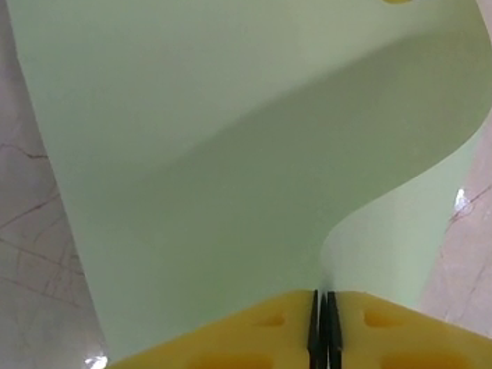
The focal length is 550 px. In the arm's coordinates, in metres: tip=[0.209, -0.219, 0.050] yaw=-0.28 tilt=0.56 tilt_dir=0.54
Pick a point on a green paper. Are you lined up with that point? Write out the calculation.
Green paper: pixel (234, 102)
Where the gripper would land: (264, 258)
Error right in the image ≈ -0.006 m
Error up in the image ≈ 0.036 m
Image right, in the arm's axes = (cos(yaw), sin(yaw)) = (cos(-0.28), sin(-0.28)) = (0.961, -0.276)
Image up, in the arm's axes = (-sin(yaw), cos(yaw)) = (0.276, 0.961)
Move = error right × image right + error up × image up = -0.006 × (0.961, -0.276) + 0.036 × (0.276, 0.961) = (0.004, 0.036) m
Goal = tip + move = (0.209, -0.219) + (0.004, 0.036) = (0.213, -0.183) m
Length of the move = √(0.004² + 0.036²) = 0.036 m
Lined up (within 0.02 m)? 0.036 ≥ 0.02, so no
